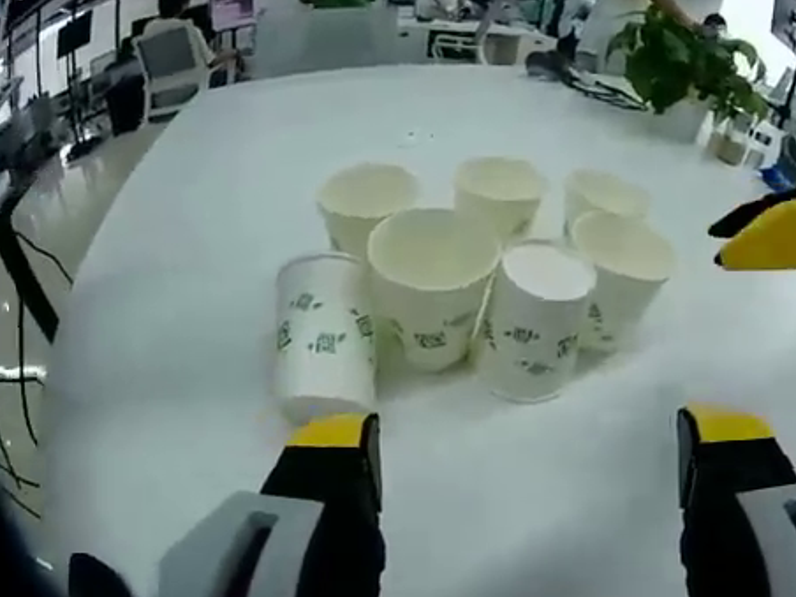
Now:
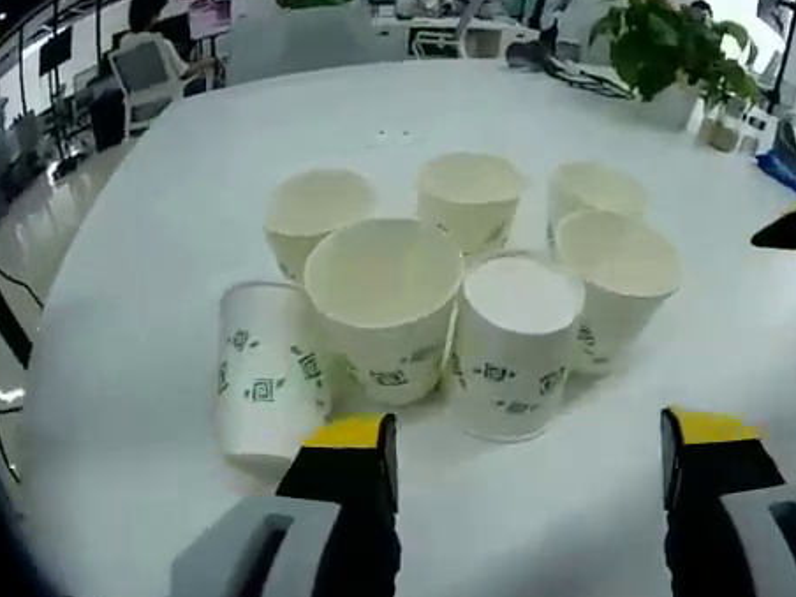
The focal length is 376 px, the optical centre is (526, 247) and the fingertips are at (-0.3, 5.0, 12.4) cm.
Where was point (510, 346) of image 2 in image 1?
[535, 314]
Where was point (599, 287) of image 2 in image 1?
[609, 271]
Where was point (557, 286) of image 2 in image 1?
[574, 268]
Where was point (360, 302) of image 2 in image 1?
[413, 272]
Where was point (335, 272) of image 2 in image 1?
[393, 247]
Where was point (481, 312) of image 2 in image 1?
[515, 281]
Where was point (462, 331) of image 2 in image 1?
[496, 300]
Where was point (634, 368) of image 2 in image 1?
[638, 346]
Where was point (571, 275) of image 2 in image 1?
[585, 260]
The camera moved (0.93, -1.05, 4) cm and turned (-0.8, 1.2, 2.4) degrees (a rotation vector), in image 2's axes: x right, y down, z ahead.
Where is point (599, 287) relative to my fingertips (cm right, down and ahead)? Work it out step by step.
In image 1: (609, 271)
Lens distortion: small
Without the rotation = (609, 271) rotated by (0.8, -1.2, -2.4) degrees = (602, 262)
Parallax in y = 262 - 287 = -25 px
Pixels from centre = 262 - 247 = 15 px
Depth = (focal length * move down - pixels from centre * move ahead) / parallax = (376 * (-1.05) - 15 * 4) / (-25) = (-394.8 - 60) / (-25) = -454.8 / (-25) = 18.2 cm
Right of the camera = (x - centre x) * depth / focal length = (599 - 526) * 18.2 / 376 = 3.5 cm
Down from the camera = (y - centre y) * depth / focal length = (287 - 247) * 18.2 / 376 = 1.9 cm
Offset = (right, down, depth) - fingertips = (3.5, 1.9, 18.2) - (-0.3, 5.0, 12.4) = (3.8, -3.1, 5.8) cm
Would the fingertips close on that exact spot? no
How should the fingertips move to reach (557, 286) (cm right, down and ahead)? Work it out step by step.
In image 1: (574, 268)
Lens distortion: small
Without the rotation = (574, 268) rotated by (0.8, -1.2, -2.4) degrees = (567, 261)
Parallax in y = 261 - 286 = -25 px
Pixels from centre = 261 - 247 = 14 px
Depth = (focal length * move down - pixels from centre * move ahead) / parallax = (376 * (-1.05) - 14 * 4) / (-25) = (-394.8 - 56) / (-25) = -450.8 / (-25) = 18.0 cm
Right of the camera = (x - centre x) * depth / focal length = (557 - 526) * 18.0 / 376 = 1.5 cm
Down from the camera = (y - centre y) * depth / focal length = (286 - 247) * 18.0 / 376 = 1.9 cm
Offset = (right, down, depth) - fingertips = (1.5, 1.9, 18.0) - (-0.3, 5.0, 12.4) = (1.8, -3.1, 5.6) cm
Would the fingertips close on that exact spot? no
